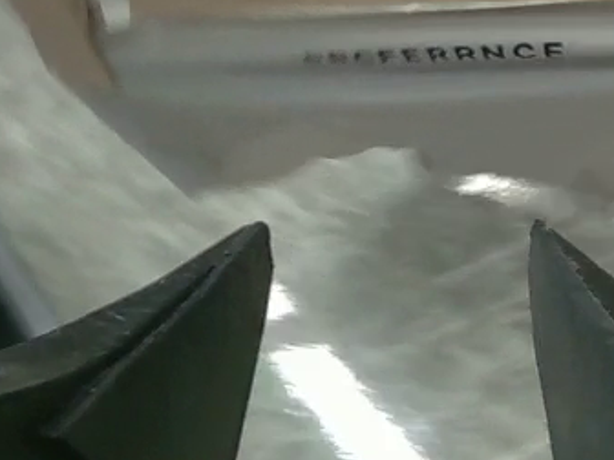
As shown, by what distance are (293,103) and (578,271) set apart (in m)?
0.157

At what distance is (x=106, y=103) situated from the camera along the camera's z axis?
0.941ft

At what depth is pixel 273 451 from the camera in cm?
44.7

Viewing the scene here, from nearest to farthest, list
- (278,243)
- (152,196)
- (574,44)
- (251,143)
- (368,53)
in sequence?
(574,44) → (368,53) → (251,143) → (278,243) → (152,196)

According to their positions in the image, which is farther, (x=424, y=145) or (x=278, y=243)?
(x=278, y=243)

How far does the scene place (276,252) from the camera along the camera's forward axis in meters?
0.478

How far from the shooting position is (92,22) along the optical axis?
260 millimetres

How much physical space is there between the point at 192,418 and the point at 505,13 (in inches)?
5.88

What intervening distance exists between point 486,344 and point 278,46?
0.244 metres

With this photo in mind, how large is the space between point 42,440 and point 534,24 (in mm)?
177

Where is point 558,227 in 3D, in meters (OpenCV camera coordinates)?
(0.147, -0.001, 0.408)

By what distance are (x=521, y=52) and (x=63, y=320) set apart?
412 mm

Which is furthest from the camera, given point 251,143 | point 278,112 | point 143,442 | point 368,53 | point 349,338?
point 349,338

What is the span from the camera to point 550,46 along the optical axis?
202mm

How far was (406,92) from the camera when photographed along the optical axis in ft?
0.766

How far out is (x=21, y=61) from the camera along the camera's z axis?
61.7 centimetres

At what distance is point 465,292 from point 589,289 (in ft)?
1.065

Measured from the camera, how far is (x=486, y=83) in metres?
0.221

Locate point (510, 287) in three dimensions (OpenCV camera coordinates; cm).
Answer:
(11.9, 3.4, 41.1)

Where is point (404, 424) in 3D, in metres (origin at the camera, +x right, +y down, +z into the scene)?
(0.057, 0.110, 0.418)

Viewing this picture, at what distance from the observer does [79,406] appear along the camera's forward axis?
0.246 ft

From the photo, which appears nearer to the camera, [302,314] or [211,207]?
[302,314]
